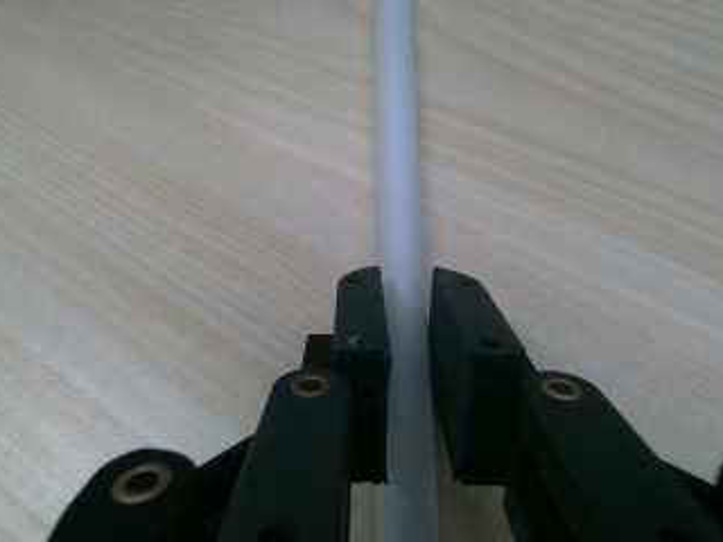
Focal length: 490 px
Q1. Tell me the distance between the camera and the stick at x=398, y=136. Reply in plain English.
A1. It's 5.3 in away.

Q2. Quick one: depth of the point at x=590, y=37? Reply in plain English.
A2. I'd estimate 6.3 in.

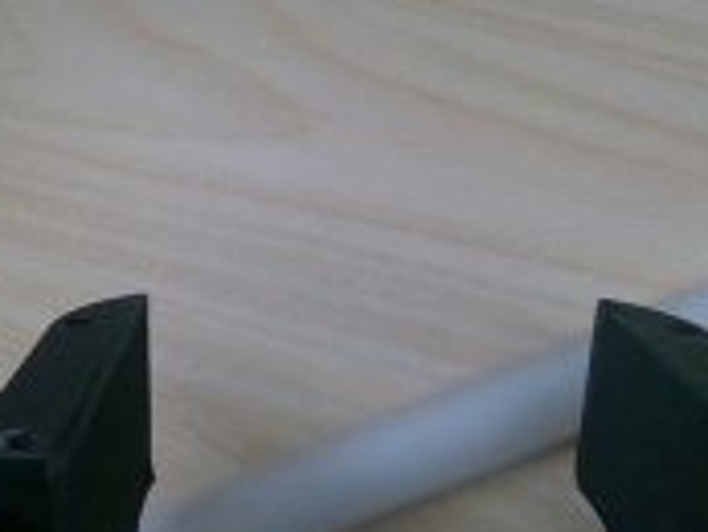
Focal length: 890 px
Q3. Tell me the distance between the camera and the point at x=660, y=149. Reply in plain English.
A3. It's 5.7 in away.

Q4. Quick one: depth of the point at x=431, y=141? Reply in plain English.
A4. I'd estimate 5.9 in.

